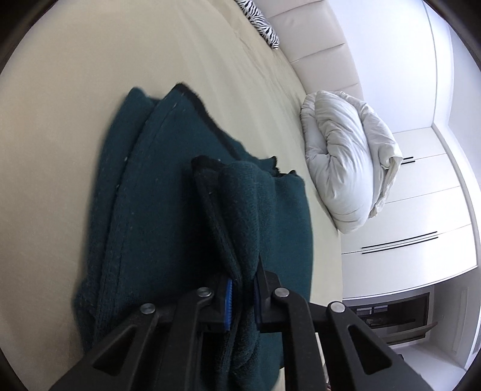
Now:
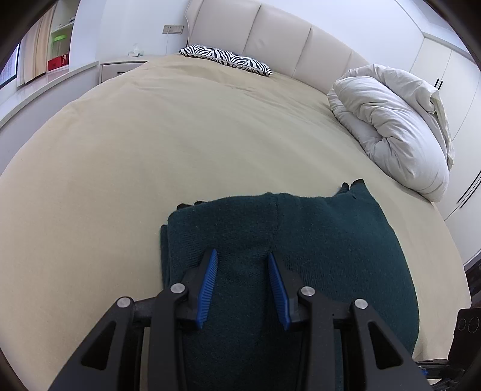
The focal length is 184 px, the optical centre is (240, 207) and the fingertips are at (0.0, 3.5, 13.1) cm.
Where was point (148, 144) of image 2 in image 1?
[149, 33]
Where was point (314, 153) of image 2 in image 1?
[264, 123]
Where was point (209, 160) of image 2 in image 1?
[187, 74]
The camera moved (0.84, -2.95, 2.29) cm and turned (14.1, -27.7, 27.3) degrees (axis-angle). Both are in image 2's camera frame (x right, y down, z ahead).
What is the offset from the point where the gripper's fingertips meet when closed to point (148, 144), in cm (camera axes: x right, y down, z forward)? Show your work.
Match in image 1: (149, 33)
Lens distortion: too large to triangulate
Depth by eye ≈ 17.5 cm
Right of the camera ≈ -10.1 cm
Down from the camera ≈ -7.0 cm
Offset = (right, down, depth) - fingertips = (-10.1, -7.0, 17.5) - (0.0, 3.5, 13.1) = (-10.1, -10.5, 4.4) cm
Is that point where the fingertips would close? no
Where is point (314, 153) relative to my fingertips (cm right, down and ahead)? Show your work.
Match in image 1: (264, 123)
Lens distortion: too large to triangulate
Depth by eye ≈ 29.4 cm
Right of the camera ≈ 12.8 cm
Down from the camera ≈ -9.5 cm
Offset = (right, down, depth) - fingertips = (12.8, -9.5, 29.4) - (0.0, 3.5, 13.1) = (12.8, -13.0, 16.3) cm
Is that point where the fingertips would close? no
